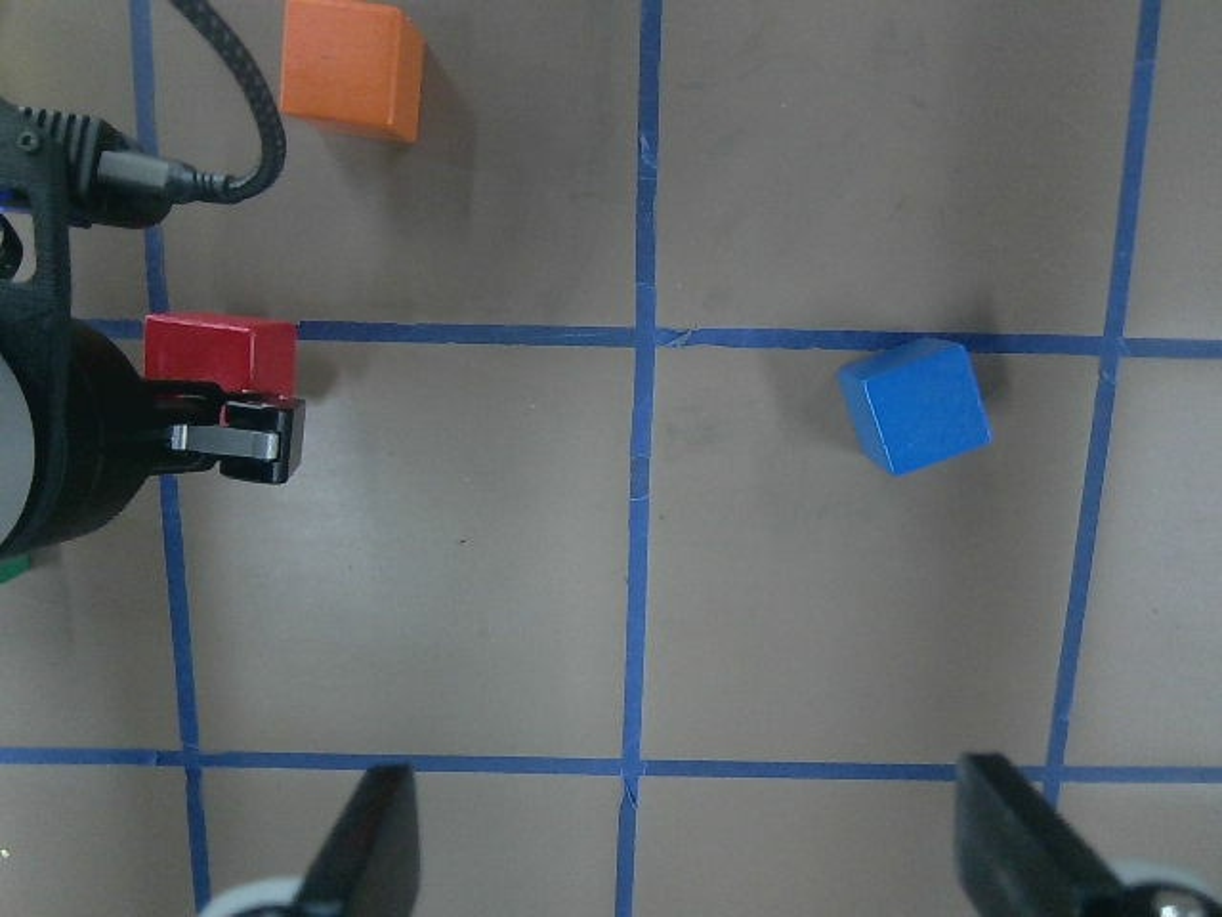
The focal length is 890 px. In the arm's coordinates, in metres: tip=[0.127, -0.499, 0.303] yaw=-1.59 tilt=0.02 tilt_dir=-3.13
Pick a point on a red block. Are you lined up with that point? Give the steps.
Red block: at (243, 354)
Where the gripper would land: (638, 490)
Error right in the picture ≈ -0.178 m
Error up in the picture ≈ 0.078 m
Picture right, in the arm's axes = (cos(yaw), sin(yaw)) = (cos(-1.59), sin(-1.59)) = (-0.019, -1.000)
Picture up, in the arm's axes = (-sin(yaw), cos(yaw)) = (1.000, -0.019)
Move = error right × picture right + error up × picture up = -0.178 × (-0.019, -1.000) + 0.078 × (1.000, -0.019) = (0.081, 0.177) m
New position = tip + move = (0.127, -0.499) + (0.081, 0.177) = (0.208, -0.322) m
Distance to move = √(0.081² + 0.177²) = 0.195 m
Lined up (within 0.02 m)? 0.195 ≥ 0.02, so no
